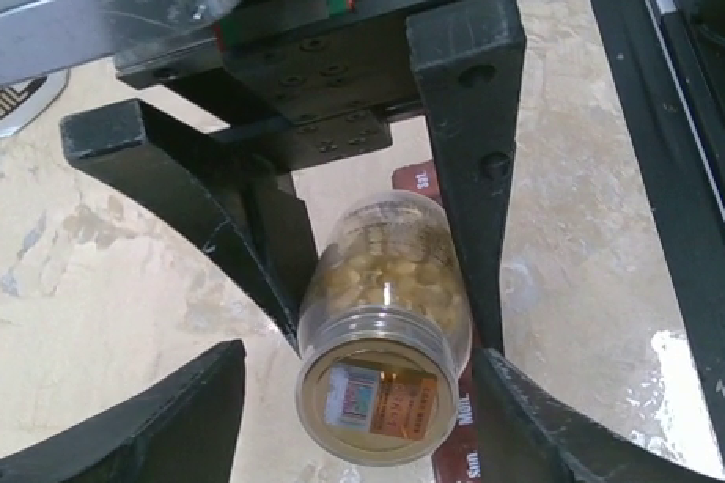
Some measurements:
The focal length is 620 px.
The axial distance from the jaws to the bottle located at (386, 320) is 0.8 centimeters.
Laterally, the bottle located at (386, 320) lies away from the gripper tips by 0.7 centimeters right.
